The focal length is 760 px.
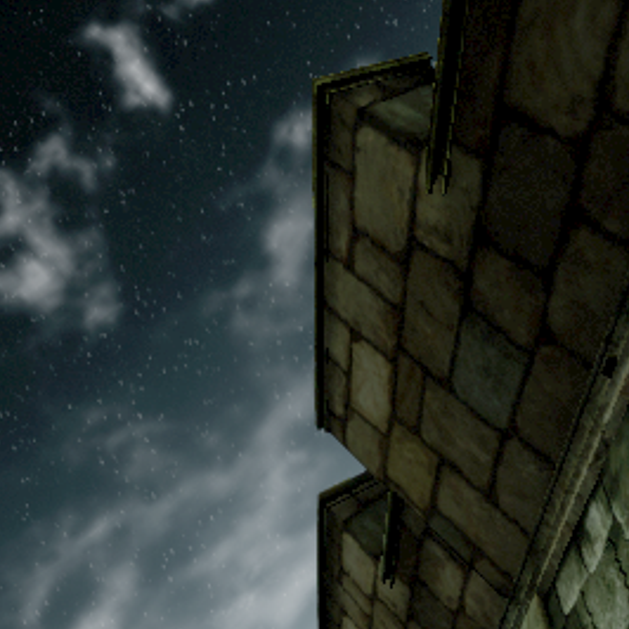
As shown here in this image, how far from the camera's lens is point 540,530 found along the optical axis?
3.81 metres

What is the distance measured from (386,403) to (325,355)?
0.59m

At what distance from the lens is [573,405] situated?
3.25 m

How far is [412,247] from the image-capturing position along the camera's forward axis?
3.70m

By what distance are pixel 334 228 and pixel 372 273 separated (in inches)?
13.3

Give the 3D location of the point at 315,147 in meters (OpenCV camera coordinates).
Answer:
(0.02, -0.86, 3.97)

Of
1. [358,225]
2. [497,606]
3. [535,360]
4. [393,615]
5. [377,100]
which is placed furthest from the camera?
[393,615]

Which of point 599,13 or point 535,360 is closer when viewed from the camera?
point 599,13

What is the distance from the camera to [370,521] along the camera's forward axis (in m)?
6.11

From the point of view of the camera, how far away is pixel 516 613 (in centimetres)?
435

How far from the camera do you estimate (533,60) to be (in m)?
2.64

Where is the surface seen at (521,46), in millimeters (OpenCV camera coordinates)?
(739, -943, 2650)

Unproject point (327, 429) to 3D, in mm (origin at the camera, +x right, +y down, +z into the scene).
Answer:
(114, 841, 5479)

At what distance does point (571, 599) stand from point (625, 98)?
85.2 inches

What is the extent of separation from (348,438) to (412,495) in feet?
2.08

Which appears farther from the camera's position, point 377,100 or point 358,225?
point 358,225

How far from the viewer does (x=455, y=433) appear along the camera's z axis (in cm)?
412

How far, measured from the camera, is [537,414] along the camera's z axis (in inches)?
137

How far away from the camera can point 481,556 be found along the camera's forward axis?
4.50 metres

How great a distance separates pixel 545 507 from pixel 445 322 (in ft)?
3.41

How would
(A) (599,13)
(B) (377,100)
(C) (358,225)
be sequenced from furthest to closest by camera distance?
(C) (358,225) > (B) (377,100) > (A) (599,13)

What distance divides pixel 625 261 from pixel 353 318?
6.51 feet

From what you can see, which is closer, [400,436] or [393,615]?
[400,436]
